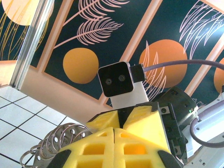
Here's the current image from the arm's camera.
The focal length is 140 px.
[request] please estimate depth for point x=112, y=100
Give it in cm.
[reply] Close to 19.6 cm.
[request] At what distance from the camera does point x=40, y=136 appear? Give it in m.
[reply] Looks like 0.460 m.
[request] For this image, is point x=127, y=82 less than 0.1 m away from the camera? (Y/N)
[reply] N.
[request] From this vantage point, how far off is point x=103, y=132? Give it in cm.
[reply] 8.4 cm or so.
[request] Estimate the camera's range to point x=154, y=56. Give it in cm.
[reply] 64.8 cm from the camera.
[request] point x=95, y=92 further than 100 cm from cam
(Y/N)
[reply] N.
